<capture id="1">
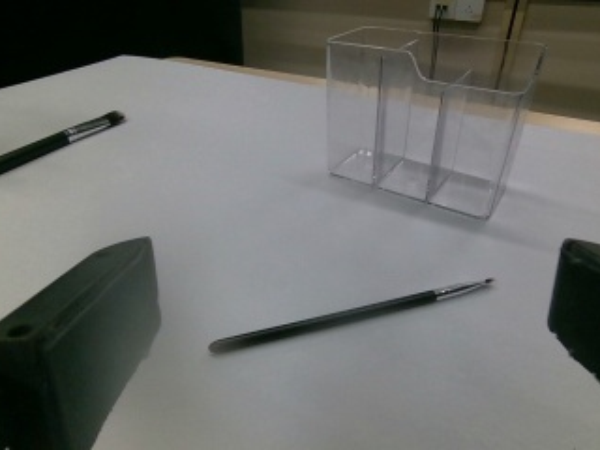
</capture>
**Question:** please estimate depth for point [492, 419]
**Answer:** 15.8 cm

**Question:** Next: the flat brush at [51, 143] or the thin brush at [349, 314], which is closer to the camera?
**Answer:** the thin brush

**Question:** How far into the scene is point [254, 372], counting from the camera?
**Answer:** 18.2 cm

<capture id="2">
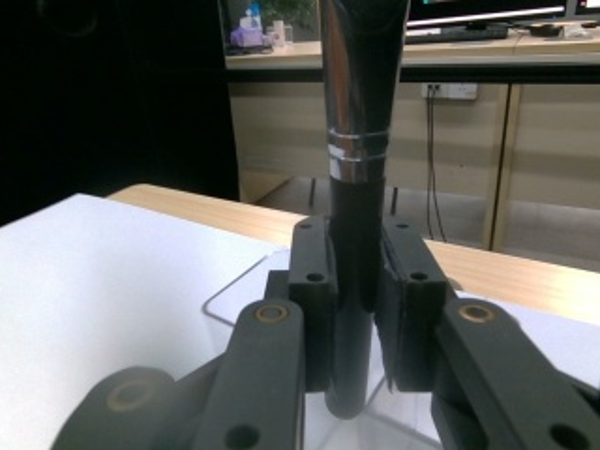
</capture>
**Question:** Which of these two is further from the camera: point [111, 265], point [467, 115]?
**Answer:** point [467, 115]

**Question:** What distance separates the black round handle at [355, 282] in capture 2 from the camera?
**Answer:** 8.7 cm

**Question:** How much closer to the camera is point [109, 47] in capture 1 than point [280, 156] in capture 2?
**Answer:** 69.8 cm

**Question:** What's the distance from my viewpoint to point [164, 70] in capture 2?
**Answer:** 122.8 cm

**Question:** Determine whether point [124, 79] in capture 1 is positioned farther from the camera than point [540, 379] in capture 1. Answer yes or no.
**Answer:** yes

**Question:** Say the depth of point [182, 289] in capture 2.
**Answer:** 37.9 cm

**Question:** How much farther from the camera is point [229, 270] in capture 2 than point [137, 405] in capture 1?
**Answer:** 22.6 cm

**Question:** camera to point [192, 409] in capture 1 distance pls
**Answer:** 17.0 cm

